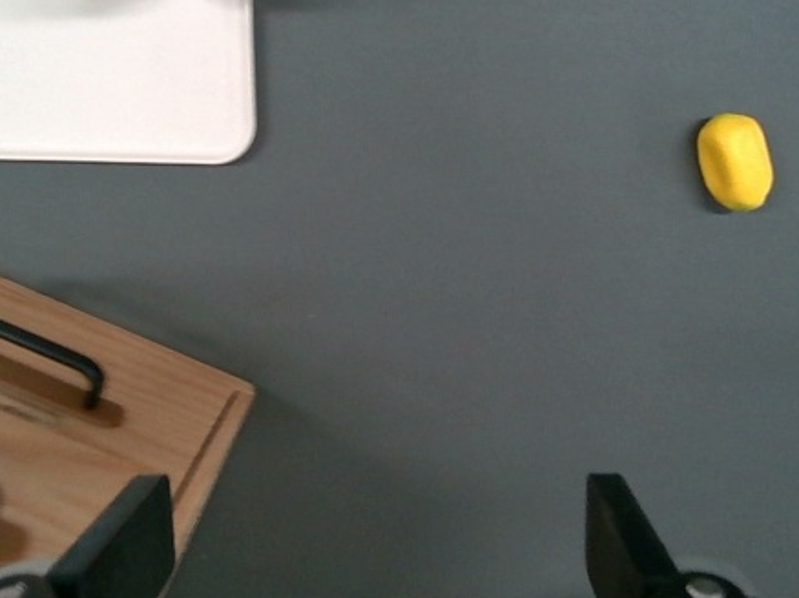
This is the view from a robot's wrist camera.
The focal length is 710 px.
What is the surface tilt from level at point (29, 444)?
89 degrees
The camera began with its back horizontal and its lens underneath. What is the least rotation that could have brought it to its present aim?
19 degrees
